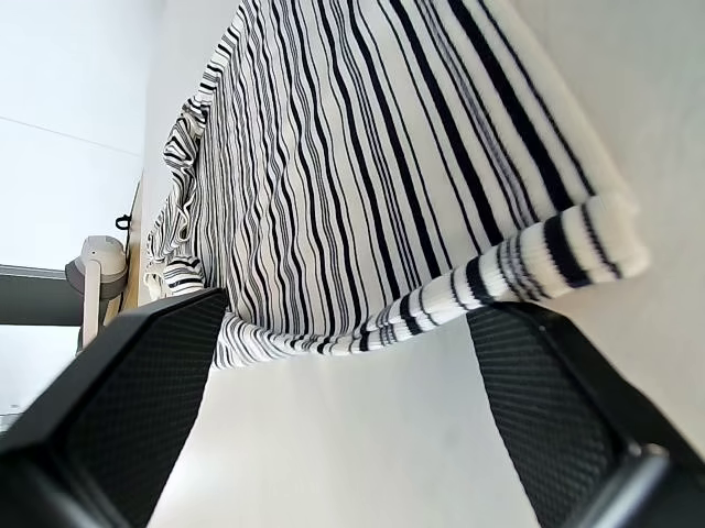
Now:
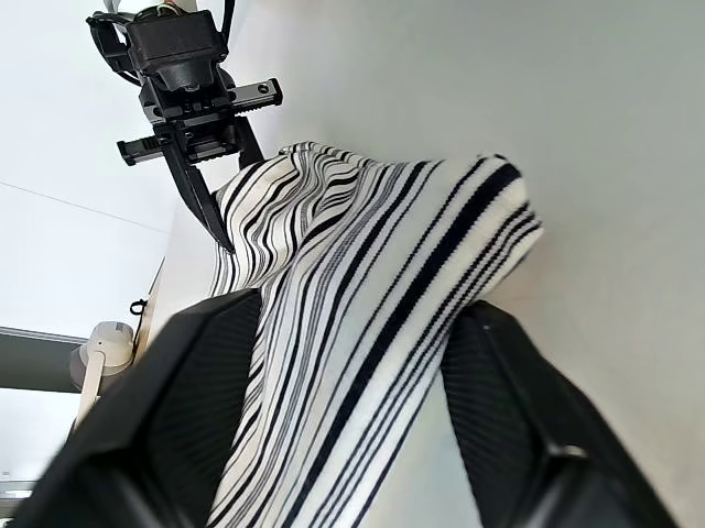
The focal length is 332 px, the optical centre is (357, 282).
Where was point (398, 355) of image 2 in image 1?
moved
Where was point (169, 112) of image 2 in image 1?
out of view
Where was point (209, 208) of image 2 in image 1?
moved
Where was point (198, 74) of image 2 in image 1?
out of view
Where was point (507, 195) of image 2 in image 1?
moved
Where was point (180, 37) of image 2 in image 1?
out of view
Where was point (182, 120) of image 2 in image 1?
out of view
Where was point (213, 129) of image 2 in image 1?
out of view
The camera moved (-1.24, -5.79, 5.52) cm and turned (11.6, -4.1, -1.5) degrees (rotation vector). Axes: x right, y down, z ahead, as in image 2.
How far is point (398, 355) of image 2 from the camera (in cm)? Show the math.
In image 1: it moved, so can't triangulate
Estimated depth ≈ 8.7 cm
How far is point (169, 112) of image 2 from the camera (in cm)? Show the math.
In image 1: out of view, so can't triangulate
Estimated depth ≈ 20.4 cm
